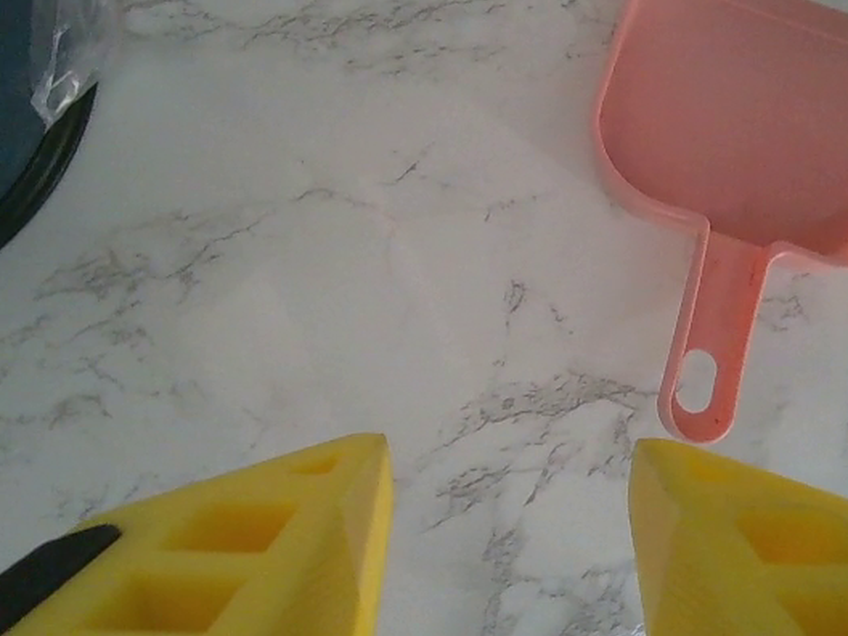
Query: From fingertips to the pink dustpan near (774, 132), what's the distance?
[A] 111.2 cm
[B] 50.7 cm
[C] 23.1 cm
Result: C
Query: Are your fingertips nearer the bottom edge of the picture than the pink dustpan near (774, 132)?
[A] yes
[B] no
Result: A
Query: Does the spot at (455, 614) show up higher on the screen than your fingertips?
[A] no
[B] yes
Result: A
